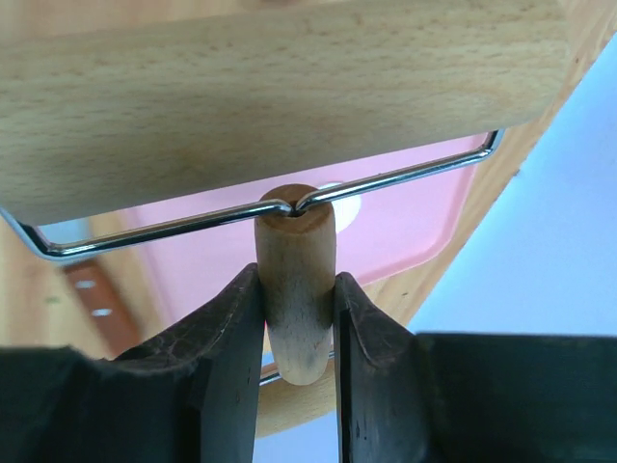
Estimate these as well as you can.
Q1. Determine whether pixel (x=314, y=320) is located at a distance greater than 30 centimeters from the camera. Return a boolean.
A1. false

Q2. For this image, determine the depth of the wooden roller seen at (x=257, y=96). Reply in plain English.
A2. Its depth is about 7.9 centimeters.

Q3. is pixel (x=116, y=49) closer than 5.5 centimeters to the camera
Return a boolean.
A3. false

